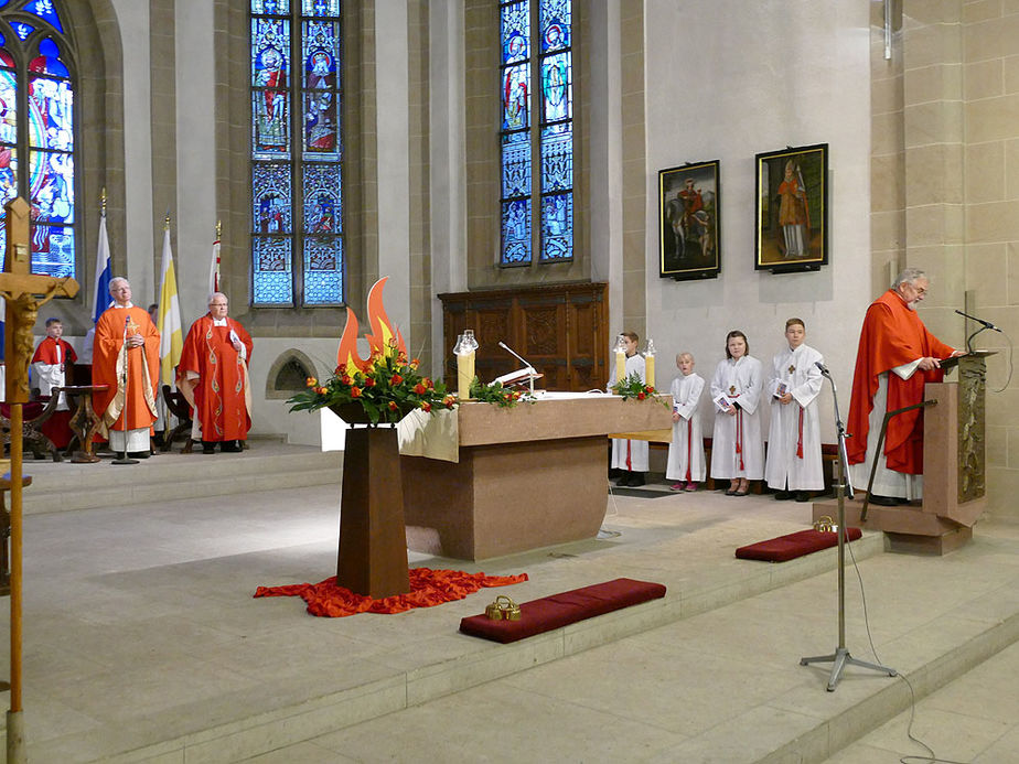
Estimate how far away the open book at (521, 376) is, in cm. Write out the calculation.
Endpoints: (493, 380), (543, 375)
Actual span ≈ 32.9 cm
Span in the image = √((543 − 493)² + (380 − 375)²) = 50 px
Focal length ≈ 1010 px
Distance = focal length × actual span / span in the image = 1010 × 32.9 / 50 = 664.6 cm
